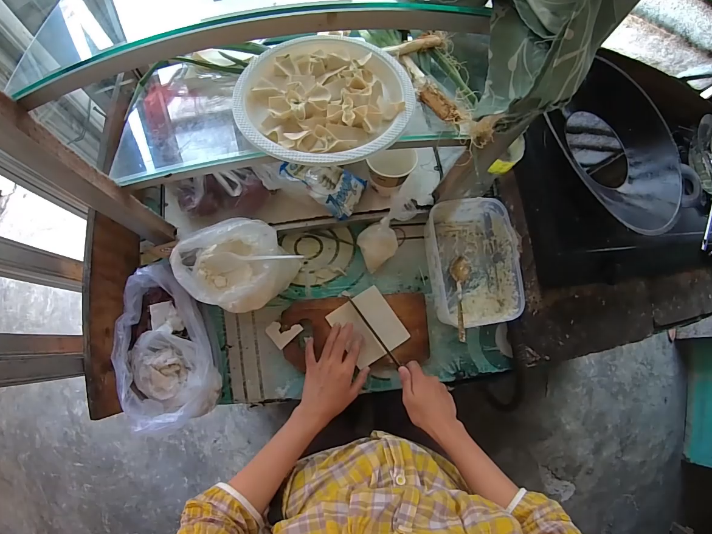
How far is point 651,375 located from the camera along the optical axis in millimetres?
1511

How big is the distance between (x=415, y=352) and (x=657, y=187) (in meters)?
0.597

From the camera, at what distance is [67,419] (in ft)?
3.818

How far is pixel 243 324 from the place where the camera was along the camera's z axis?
1.905 feet

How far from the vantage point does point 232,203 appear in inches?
21.55

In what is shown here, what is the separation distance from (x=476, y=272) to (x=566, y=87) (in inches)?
18.56

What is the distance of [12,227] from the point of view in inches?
49.34

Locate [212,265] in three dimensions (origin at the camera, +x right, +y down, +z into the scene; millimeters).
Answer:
(-198, -3, 489)

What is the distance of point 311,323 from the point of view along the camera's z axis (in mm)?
577

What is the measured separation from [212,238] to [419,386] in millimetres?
347

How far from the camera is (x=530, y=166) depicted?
24.56 inches

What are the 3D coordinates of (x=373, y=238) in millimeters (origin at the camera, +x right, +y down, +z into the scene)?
(29, -46, 602)

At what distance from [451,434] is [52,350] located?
55.9cm

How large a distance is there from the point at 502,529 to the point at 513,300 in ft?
1.295

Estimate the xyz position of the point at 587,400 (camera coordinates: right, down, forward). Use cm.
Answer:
(109.5, 61.0, 142.9)

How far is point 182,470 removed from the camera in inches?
46.96

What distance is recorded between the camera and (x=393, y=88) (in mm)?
421
